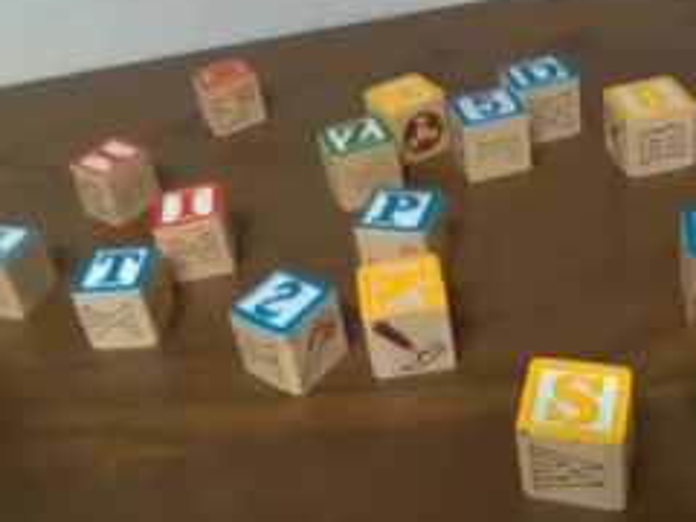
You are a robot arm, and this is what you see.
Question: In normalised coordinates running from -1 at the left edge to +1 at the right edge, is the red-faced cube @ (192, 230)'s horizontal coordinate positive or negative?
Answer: Negative.

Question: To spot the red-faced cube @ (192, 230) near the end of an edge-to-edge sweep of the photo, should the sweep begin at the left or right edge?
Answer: Right.

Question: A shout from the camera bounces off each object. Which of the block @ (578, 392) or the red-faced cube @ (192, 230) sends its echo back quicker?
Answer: The block.

